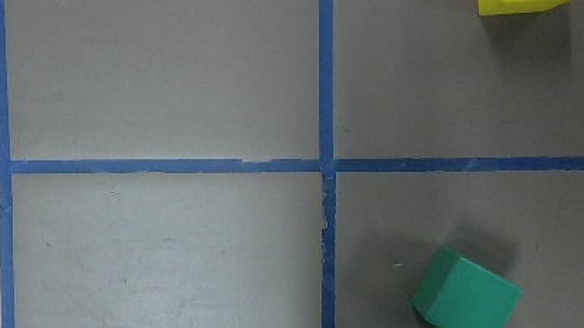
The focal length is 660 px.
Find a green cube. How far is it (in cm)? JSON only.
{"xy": [462, 298], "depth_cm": 43.5}
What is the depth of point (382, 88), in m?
0.478
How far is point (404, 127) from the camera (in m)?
0.480
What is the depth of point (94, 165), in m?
0.485
